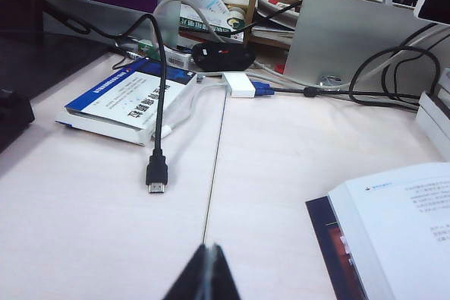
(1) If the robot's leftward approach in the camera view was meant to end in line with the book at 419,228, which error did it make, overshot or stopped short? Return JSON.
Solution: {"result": "overshot"}
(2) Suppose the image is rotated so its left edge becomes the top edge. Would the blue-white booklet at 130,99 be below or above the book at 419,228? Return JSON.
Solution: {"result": "above"}
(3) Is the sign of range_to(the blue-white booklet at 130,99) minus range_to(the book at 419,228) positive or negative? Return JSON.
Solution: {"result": "positive"}
